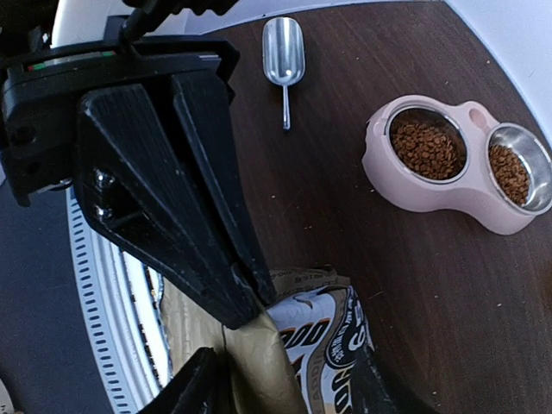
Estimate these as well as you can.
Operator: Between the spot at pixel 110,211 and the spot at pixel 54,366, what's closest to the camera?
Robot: the spot at pixel 110,211
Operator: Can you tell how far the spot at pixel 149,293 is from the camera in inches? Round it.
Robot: 13 in
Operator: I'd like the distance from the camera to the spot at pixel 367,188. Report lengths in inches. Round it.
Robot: 14 in
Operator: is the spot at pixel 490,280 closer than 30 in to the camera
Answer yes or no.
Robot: yes
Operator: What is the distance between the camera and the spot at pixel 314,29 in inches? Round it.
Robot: 18 in
